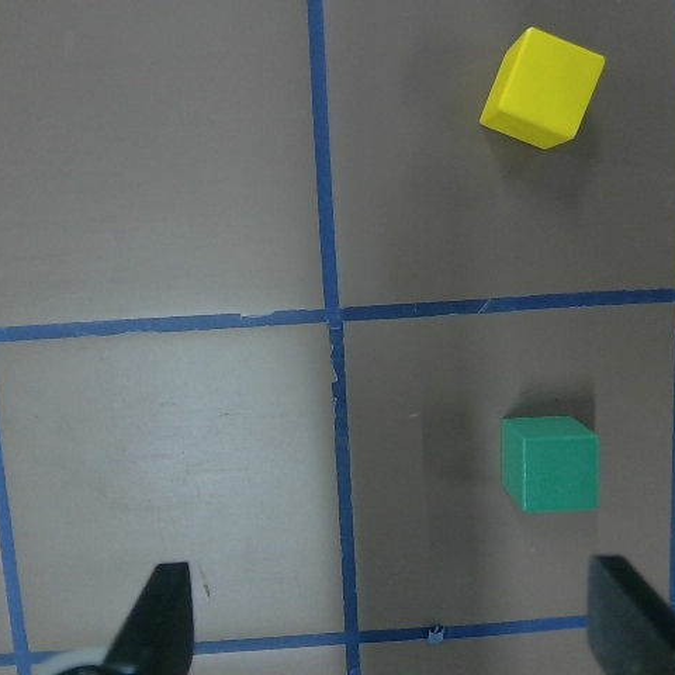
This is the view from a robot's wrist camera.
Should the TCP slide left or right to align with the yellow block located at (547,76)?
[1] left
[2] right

[2] right

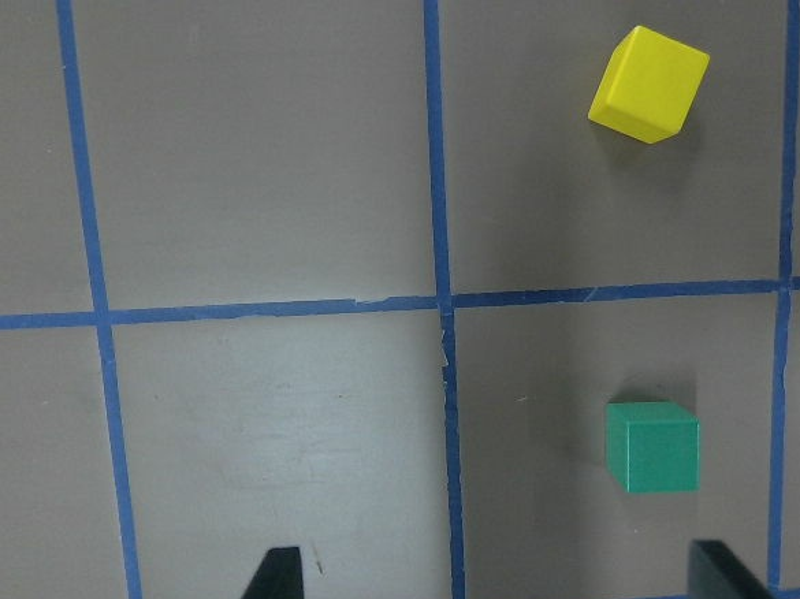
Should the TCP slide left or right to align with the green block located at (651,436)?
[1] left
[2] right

[2] right

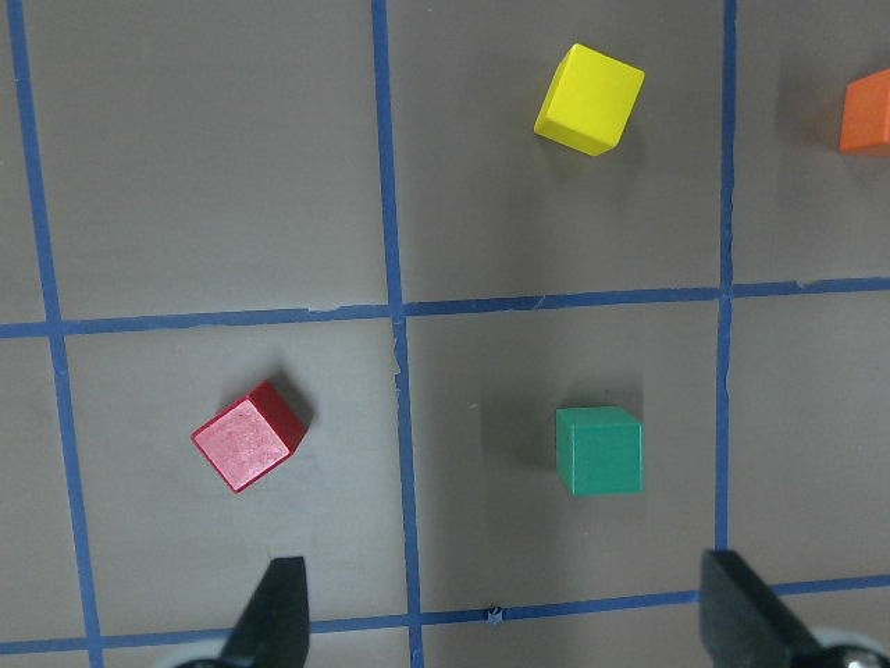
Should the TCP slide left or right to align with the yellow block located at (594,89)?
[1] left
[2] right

[2] right

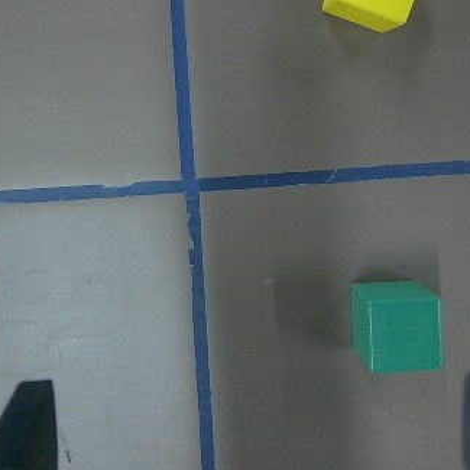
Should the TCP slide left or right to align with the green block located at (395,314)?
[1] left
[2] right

[2] right

